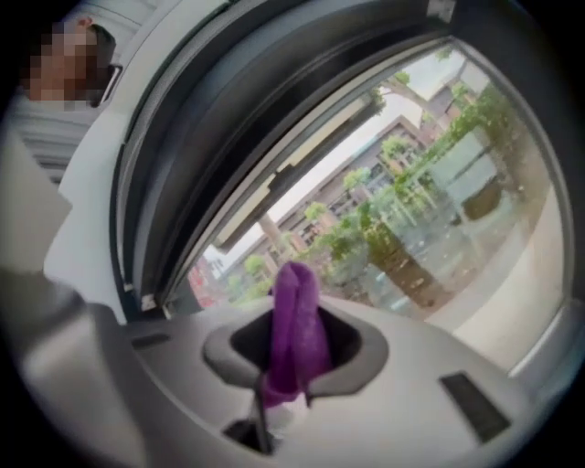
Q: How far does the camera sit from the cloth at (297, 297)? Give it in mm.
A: 85
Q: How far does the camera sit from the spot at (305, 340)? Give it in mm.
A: 69
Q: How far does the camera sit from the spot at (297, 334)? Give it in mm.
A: 71
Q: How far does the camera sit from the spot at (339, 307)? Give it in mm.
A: 80
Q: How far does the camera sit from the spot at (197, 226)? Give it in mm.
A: 158
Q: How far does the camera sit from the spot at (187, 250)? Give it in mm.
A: 186
